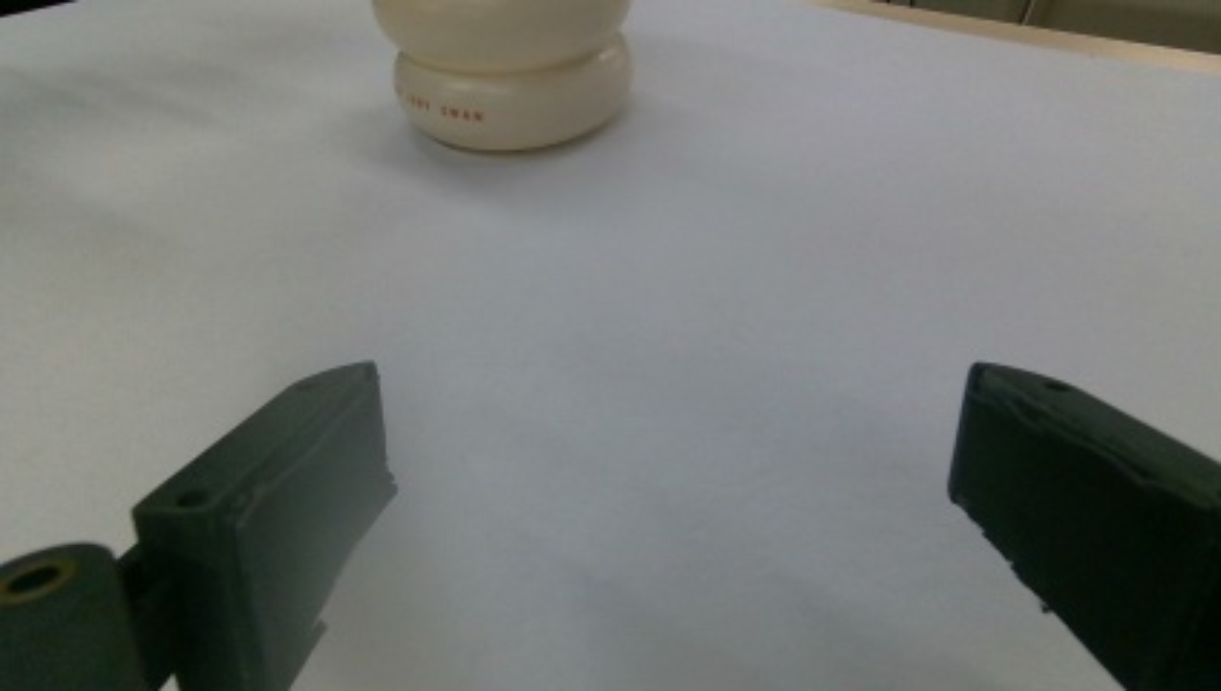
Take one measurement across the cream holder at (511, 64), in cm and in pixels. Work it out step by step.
True size ≈ 9.4 cm
Edge pixels: (395, 74), (629, 74)
Size in pixels = 629 - 395 = 234 px
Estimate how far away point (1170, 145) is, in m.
0.243
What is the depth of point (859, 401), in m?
0.157
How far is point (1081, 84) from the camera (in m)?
0.285
